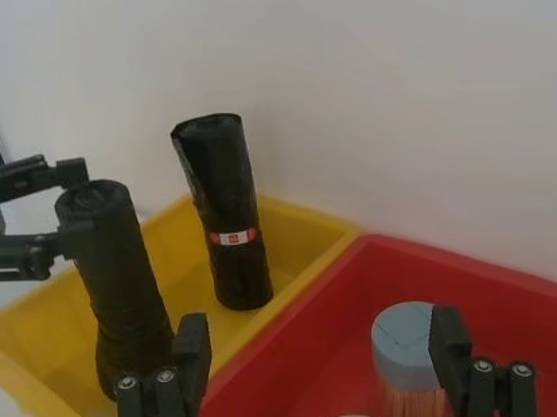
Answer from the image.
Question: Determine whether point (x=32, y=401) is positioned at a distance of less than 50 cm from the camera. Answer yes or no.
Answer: Yes.

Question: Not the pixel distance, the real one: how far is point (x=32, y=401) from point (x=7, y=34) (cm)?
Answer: Estimated: 46.9 cm.

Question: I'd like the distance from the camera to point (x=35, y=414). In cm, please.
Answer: 29.1 cm.

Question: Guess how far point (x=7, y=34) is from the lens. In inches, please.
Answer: Roughly 23.9 in.

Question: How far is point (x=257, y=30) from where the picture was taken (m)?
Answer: Depth: 0.388 m.

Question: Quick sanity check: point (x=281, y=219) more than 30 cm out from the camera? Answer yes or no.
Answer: Yes.

